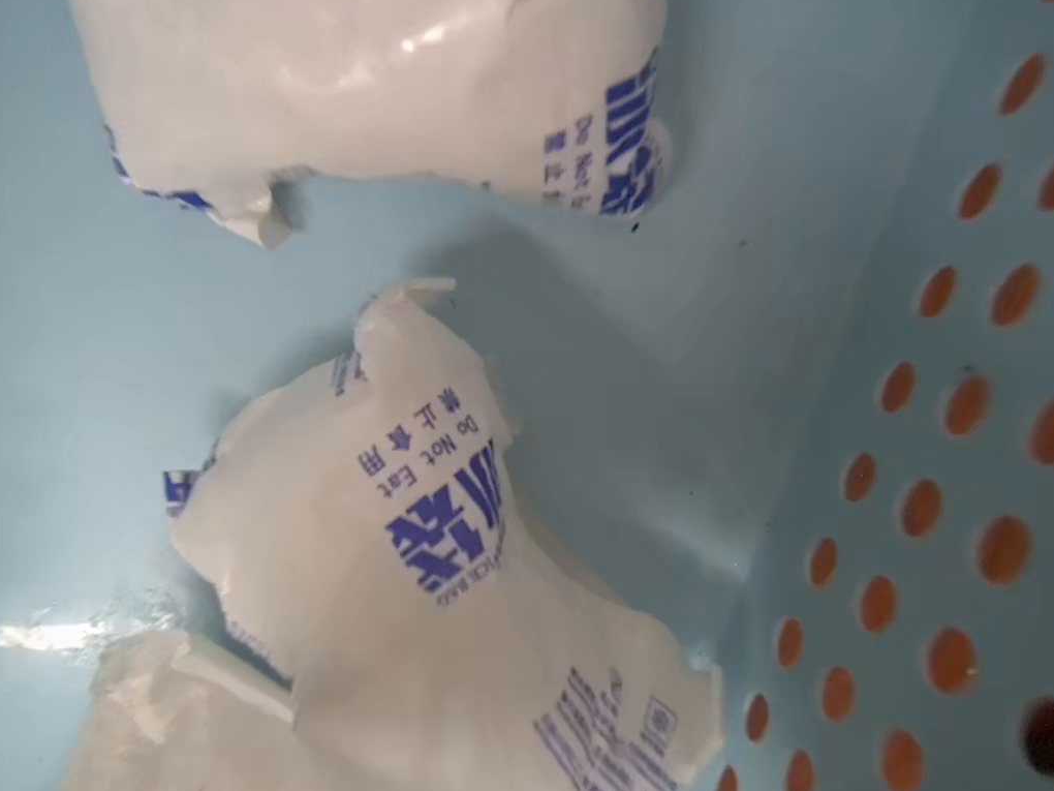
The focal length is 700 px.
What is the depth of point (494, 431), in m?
0.110
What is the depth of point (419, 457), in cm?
10.4
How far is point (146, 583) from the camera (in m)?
0.147
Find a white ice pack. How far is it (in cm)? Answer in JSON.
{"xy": [352, 16], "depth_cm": 8.7}
